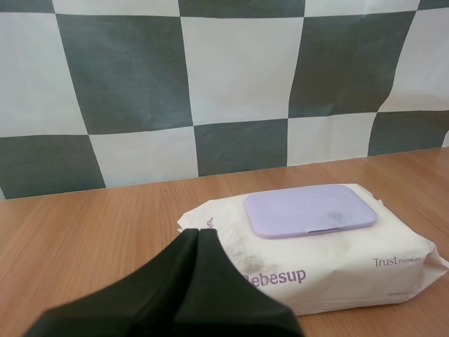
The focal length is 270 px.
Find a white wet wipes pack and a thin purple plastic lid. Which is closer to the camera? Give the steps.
White wet wipes pack: pixel (381, 263), depth ~ 20.8 cm
Thin purple plastic lid: pixel (320, 208), depth ~ 23.8 cm
Compare the depths: 20.8 < 23.8
Answer: white wet wipes pack
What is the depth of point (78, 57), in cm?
34.8
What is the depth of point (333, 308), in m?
0.224
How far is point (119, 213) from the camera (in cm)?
37.8
